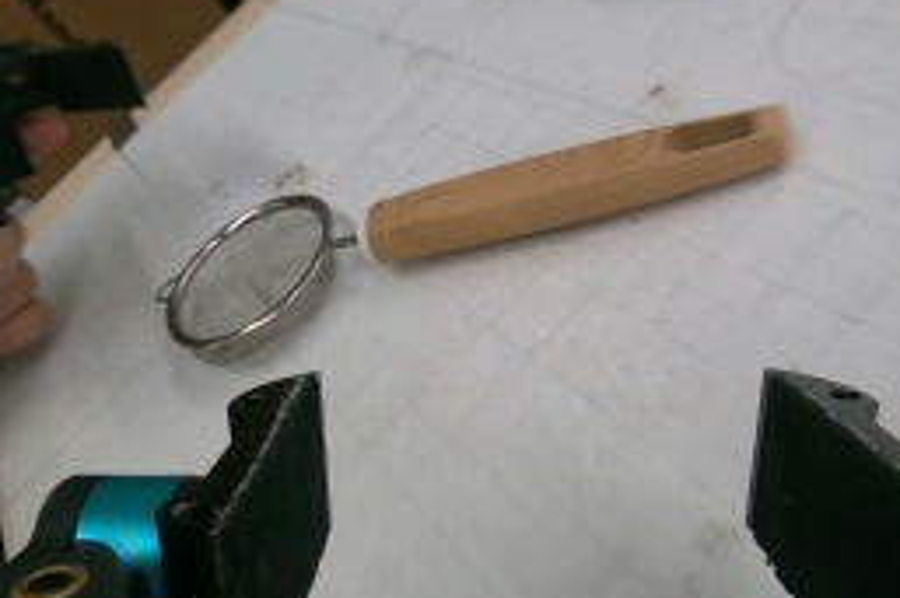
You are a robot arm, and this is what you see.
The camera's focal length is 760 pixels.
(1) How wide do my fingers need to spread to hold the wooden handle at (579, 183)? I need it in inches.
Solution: 0.8 inches.
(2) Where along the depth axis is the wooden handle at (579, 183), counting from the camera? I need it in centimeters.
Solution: 20.4 centimeters.
